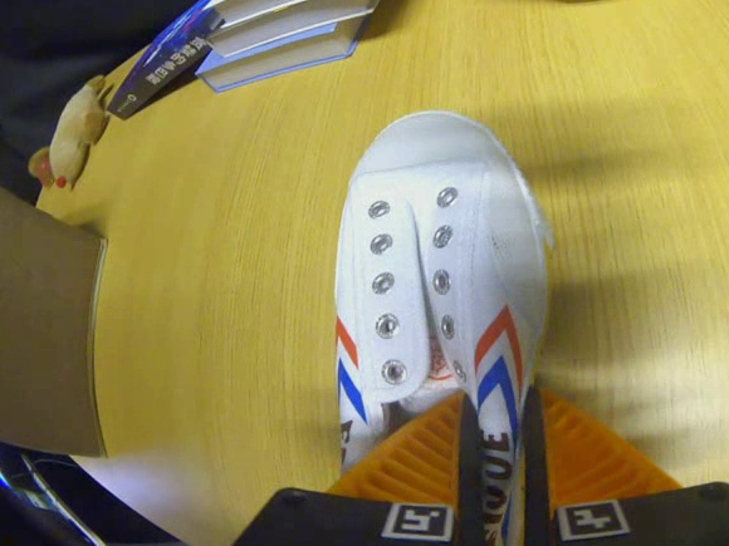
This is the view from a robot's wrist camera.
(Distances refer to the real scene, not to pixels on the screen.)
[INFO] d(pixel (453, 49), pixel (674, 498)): 299 millimeters
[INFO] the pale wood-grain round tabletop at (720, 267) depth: 126 millimeters
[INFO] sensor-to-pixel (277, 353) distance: 230 millimeters
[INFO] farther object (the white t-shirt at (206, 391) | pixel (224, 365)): No white t-shirt in this image
